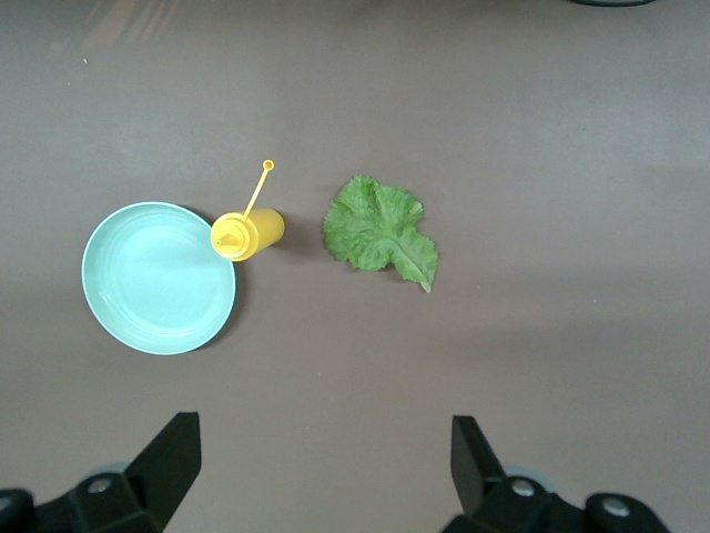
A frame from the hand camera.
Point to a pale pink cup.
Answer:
No pale pink cup in view.
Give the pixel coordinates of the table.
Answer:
x=324, y=444
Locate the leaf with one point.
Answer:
x=381, y=231
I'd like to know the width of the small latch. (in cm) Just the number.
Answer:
No small latch in this image.
